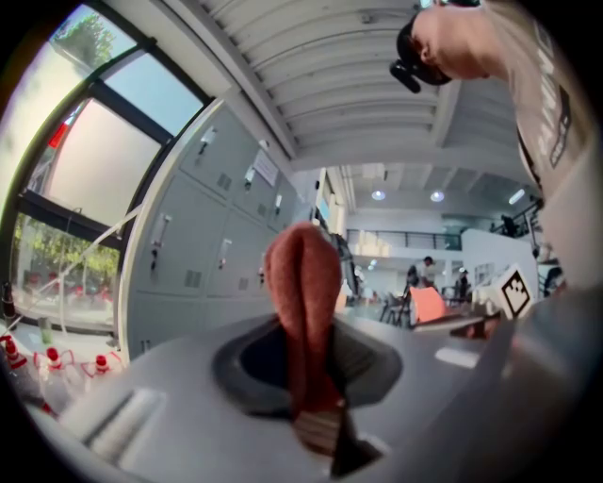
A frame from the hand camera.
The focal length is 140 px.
Question: How far does the camera sit from point (358, 139) (m)?
Answer: 1.53 metres

Question: How far does the camera sit from point (373, 205) (m)?
Answer: 6.37 metres

Question: How far does the camera sit from point (173, 196) (m)?
Answer: 0.39 metres

Question: How far does the camera sit from point (287, 280) (m)?
Answer: 0.09 metres

Question: How far does the camera sit from point (395, 177) (m)?
Answer: 4.76 metres

Question: How far does the camera sit from point (416, 270) (m)?
Answer: 2.54 metres

Question: Quick one: depth of point (381, 214) (m)?
Answer: 6.22 metres

